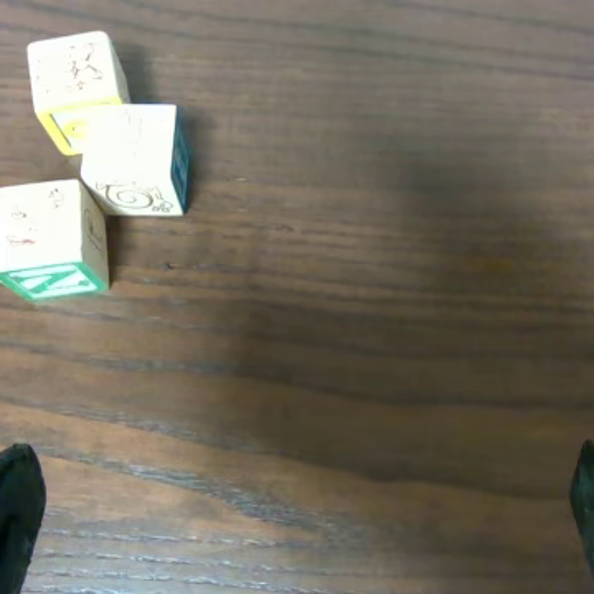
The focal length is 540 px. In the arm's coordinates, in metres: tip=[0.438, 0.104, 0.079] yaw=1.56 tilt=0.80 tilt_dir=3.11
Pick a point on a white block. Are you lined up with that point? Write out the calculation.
White block: pixel (139, 157)
Going straight down, the gripper lands at: (291, 496)
Gap right in the image: about -0.053 m
Gap up in the image: about 0.106 m
Image right, in the arm's axes = (cos(yaw), sin(yaw)) = (cos(1.56), sin(1.56)) = (0.011, 1.000)
Image up, in the arm's axes = (-sin(yaw), cos(yaw)) = (-1.000, 0.011)
Move = gap right * image right + gap up * image up = -0.053 * (0.011, 1.000) + 0.106 * (-1.000, 0.011) = (-0.107, -0.052) m
Goal = tip + move = (0.438, 0.104) + (-0.107, -0.052) = (0.331, 0.052) m
Length of the move = sqrt((-0.107)^2 + (-0.052)^2) = 0.119 m
Lined up (within 0.02 m)? 0.119 >= 0.02, so no
